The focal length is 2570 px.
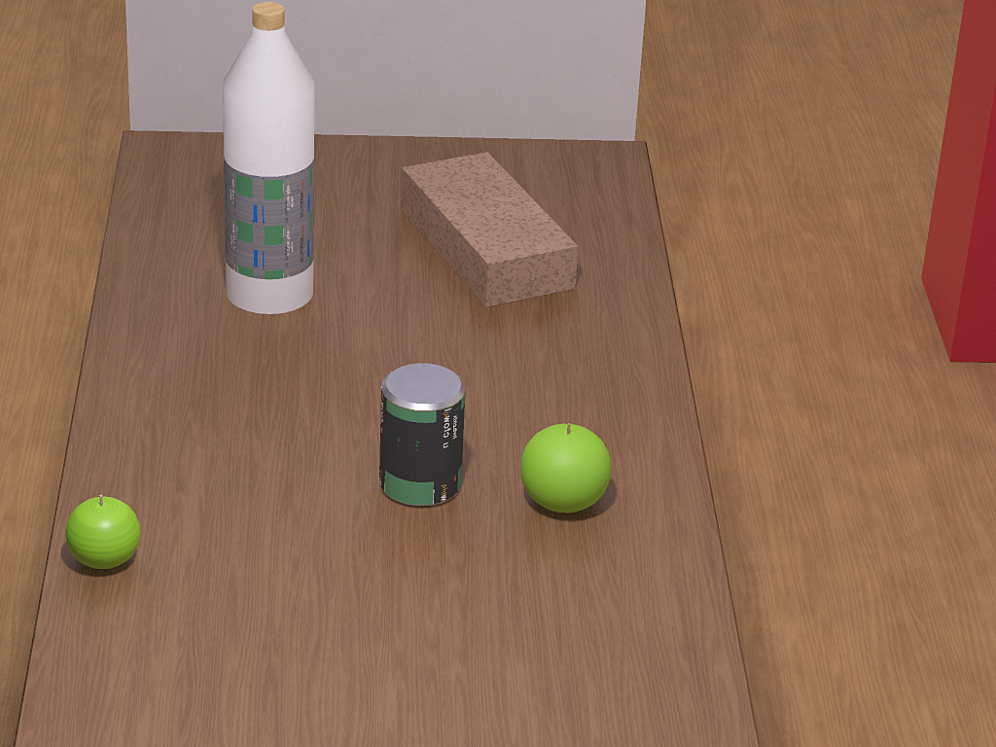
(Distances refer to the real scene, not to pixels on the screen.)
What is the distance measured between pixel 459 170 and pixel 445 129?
15.53 inches

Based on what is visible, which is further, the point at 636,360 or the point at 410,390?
the point at 636,360

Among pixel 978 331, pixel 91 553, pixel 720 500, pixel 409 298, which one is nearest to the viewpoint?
pixel 91 553

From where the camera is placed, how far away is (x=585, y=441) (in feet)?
7.43

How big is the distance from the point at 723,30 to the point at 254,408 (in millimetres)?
2484

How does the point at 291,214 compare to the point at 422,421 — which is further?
the point at 291,214

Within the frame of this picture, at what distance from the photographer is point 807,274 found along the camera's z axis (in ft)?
13.09

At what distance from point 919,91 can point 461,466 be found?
244.2cm

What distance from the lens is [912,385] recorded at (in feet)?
12.25

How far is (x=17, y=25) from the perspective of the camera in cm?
460.8

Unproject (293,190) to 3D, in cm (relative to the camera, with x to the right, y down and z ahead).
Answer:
(-19.8, -17.8, 249.1)

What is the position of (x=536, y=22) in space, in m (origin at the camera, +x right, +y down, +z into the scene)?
(0.045, -0.413, 3.032)

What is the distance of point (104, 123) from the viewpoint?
14.137 feet

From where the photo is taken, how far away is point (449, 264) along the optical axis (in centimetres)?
265.0

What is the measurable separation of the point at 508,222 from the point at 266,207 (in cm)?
27.3

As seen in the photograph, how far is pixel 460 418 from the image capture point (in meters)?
2.26

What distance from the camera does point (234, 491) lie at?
230.1cm

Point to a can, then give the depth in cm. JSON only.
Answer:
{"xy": [421, 434], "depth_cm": 224.7}
